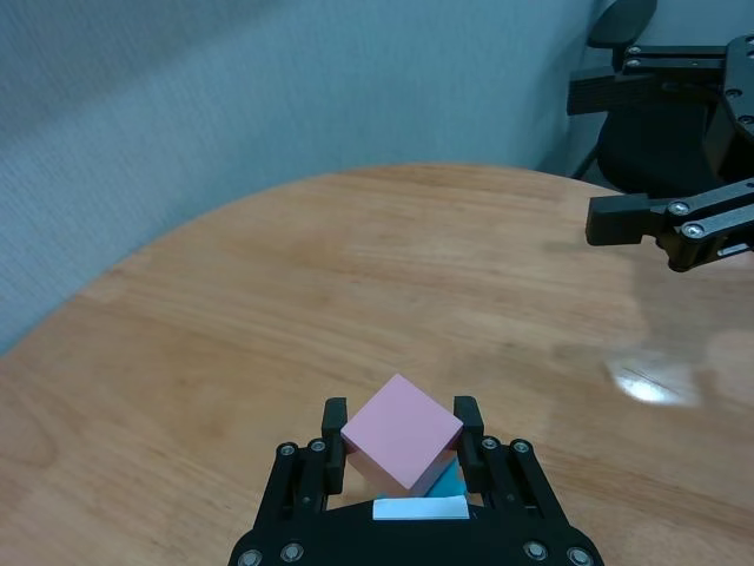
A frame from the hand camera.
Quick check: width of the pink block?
~35 millimetres

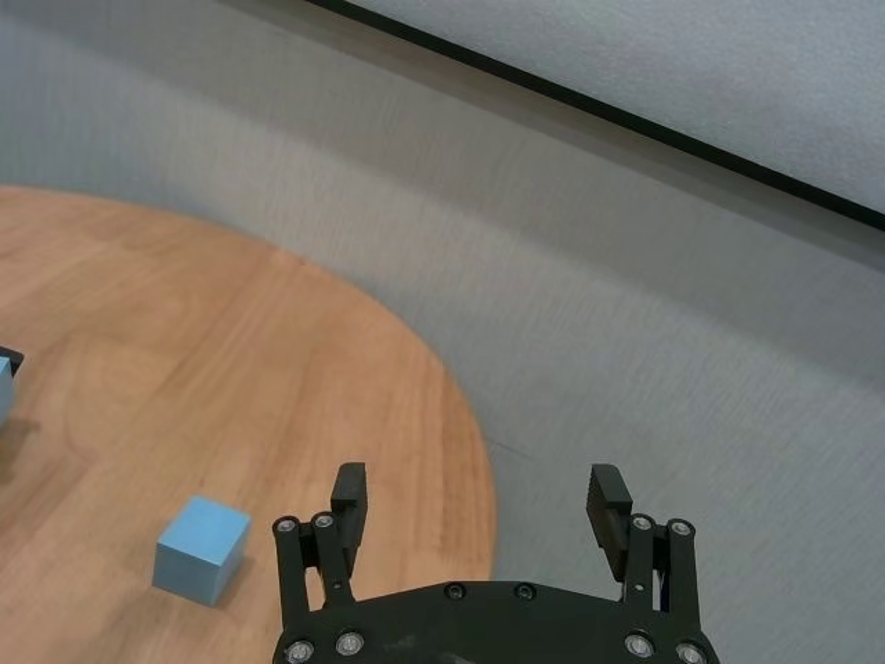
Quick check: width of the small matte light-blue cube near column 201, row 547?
~37 millimetres

